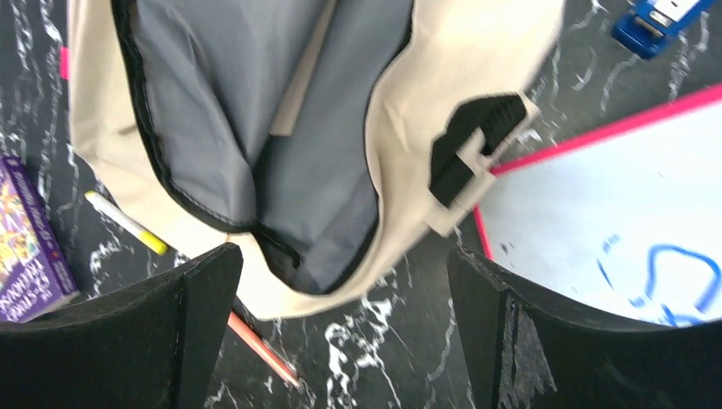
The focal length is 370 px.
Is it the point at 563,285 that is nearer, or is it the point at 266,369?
the point at 563,285

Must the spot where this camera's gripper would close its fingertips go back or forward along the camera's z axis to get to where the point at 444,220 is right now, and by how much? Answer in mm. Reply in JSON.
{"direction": "forward", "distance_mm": 84}

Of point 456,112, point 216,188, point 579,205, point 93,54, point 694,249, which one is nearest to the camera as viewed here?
point 694,249

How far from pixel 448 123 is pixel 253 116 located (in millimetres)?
134

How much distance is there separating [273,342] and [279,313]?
0.09 m

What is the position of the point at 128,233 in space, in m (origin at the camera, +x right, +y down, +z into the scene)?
(-0.267, 0.028, 0.419)

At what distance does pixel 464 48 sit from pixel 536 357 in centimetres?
19.3

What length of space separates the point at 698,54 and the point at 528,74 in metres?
0.11

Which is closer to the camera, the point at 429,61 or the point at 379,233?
the point at 429,61

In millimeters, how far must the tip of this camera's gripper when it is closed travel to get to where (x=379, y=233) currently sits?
92

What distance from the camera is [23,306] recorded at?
46.4 cm

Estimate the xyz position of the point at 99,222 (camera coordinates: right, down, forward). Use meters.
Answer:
(-0.312, 0.017, 0.434)

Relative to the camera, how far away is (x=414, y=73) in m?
0.22

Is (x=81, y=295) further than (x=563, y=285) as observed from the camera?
Yes

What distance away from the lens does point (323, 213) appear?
295 mm

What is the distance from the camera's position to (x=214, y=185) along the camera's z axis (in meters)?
0.27

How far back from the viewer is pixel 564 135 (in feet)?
0.84

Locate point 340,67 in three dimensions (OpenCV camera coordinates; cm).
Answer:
(-1.5, -10.3, 27.0)

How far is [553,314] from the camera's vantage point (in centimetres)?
7.4

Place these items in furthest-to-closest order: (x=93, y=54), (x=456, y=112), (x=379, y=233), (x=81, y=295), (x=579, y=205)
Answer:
(x=81, y=295)
(x=93, y=54)
(x=379, y=233)
(x=456, y=112)
(x=579, y=205)

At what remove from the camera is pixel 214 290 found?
0.401 ft

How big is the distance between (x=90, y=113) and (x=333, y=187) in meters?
0.27

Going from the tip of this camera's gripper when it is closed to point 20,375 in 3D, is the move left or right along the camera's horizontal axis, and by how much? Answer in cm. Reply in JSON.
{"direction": "left", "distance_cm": 4.2}

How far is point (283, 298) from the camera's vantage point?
27.2cm

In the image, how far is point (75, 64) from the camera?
0.33 meters

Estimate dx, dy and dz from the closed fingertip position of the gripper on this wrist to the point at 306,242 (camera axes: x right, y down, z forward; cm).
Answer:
(-3.7, 1.1, 15.6)
